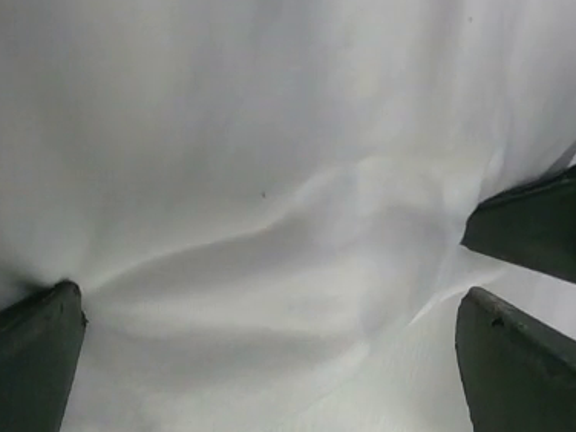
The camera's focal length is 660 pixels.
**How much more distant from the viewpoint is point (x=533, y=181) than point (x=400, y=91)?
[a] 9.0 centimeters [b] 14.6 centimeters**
[a] 9.0 centimeters

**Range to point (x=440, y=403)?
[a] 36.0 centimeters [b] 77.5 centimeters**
[a] 36.0 centimeters

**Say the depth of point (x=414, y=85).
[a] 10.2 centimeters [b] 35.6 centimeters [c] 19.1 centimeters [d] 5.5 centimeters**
[c] 19.1 centimeters

